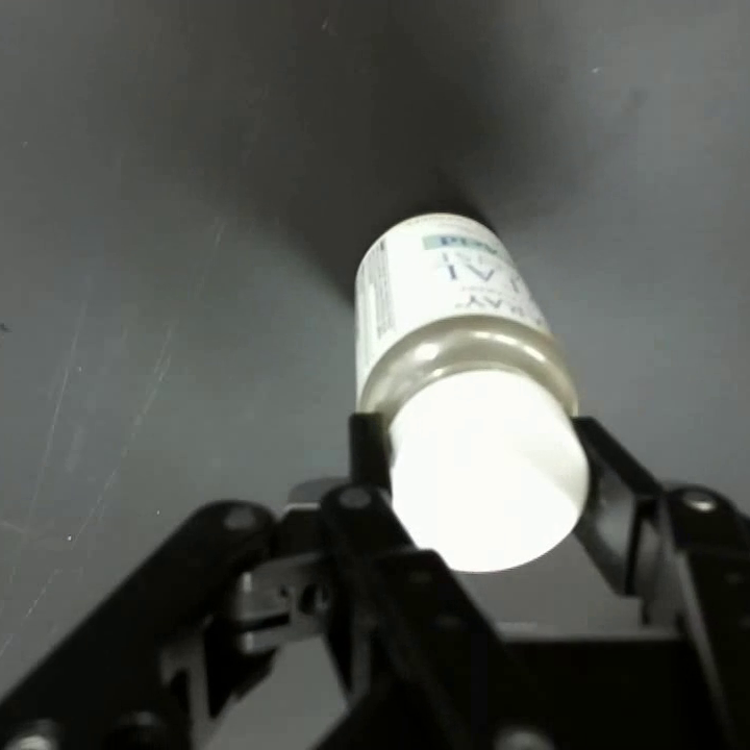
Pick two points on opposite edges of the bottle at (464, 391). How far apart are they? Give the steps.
Physical size ≈ 4.0 cm
Endpoints: (386, 420), (562, 356)
Apparent size = sqrt((562 - 386)^2 + (420 - 356)^2) = 187 px
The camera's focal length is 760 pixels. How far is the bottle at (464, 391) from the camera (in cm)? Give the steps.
Depth = focal length * physical size / apparent size = 760 * 4.0 / 187 = 16.3 cm
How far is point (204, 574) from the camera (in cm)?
10.5
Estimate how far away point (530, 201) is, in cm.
23.6
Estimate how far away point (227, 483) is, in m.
0.286
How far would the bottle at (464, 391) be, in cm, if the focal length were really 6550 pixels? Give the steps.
Depth = focal length * physical size / apparent size = 6550 * 4.0 / 187 = 140.1 cm
